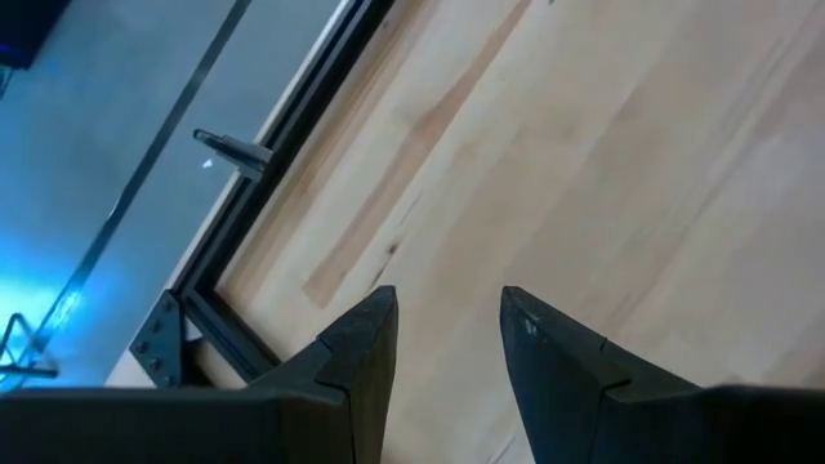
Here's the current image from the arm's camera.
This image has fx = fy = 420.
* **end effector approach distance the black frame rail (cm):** 19
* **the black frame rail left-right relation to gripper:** left
